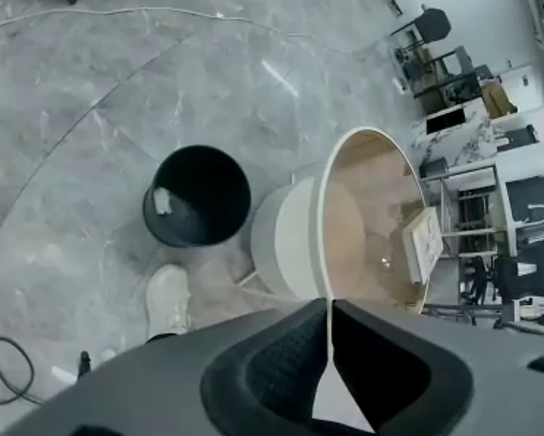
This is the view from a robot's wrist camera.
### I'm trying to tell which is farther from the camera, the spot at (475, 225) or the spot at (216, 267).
the spot at (475, 225)

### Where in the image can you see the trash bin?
(197, 194)

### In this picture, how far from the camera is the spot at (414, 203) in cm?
71.4 centimeters

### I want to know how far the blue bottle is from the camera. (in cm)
I can't find the blue bottle in this picture.

